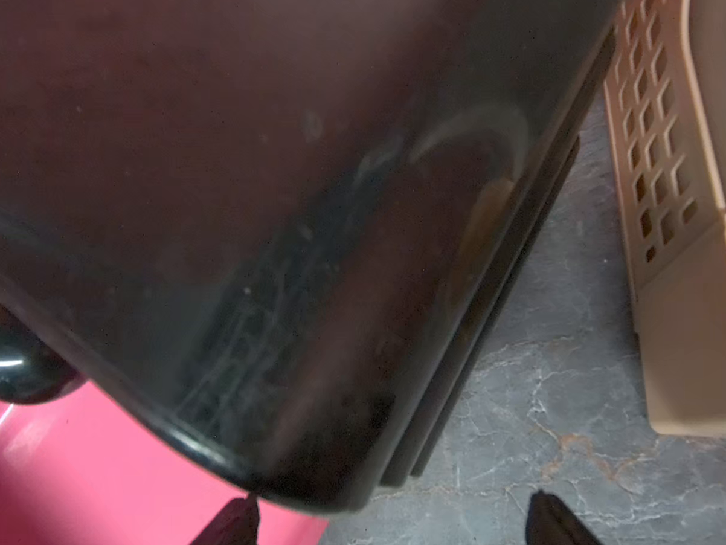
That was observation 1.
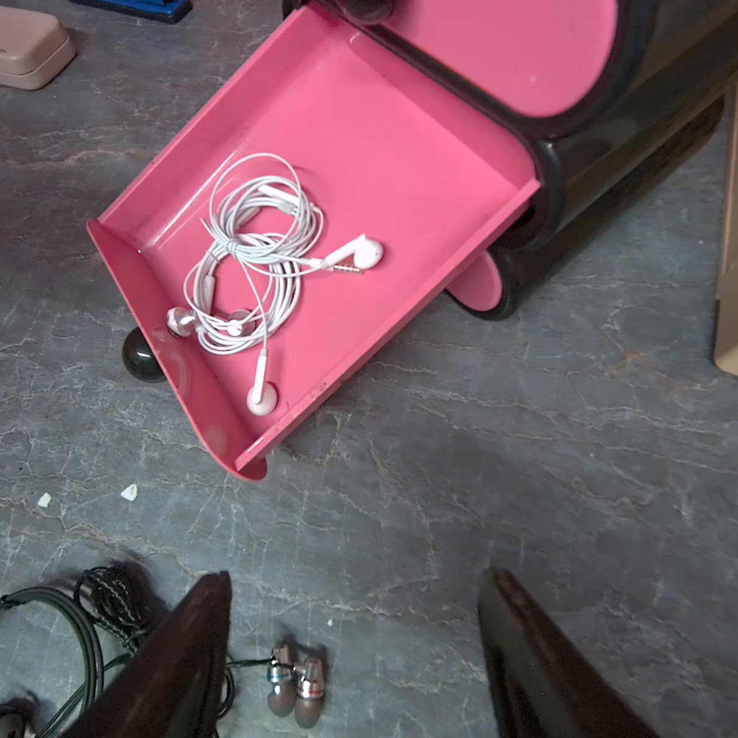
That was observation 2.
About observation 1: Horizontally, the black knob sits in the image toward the left.
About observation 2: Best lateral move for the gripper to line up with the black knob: left.
